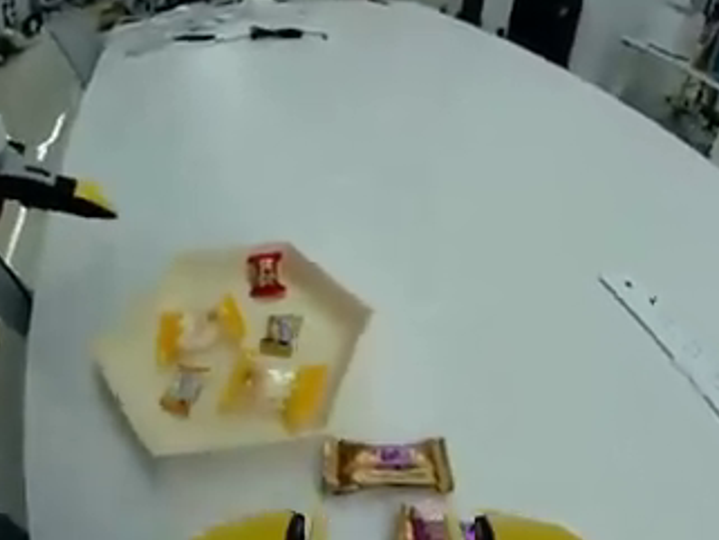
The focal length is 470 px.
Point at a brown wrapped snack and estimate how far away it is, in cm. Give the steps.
Pixel: (384, 469)
Edges: (323, 467), (448, 464)
Span in pixels = sqrt((448 - 323)**2 + (467 - 464)**2) = 125 px
Physical span ~ 8.4 cm
Distance = focal length * physical span / span in pixels = 470 * 8.4 / 125 = 31.6 cm
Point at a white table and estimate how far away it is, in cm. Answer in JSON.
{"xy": [585, 252], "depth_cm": 52.3}
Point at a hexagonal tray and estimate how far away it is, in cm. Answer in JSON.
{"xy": [148, 411], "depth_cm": 31.4}
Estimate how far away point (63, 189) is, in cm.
33.6
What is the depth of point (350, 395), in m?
0.355
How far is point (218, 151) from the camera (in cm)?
60.3
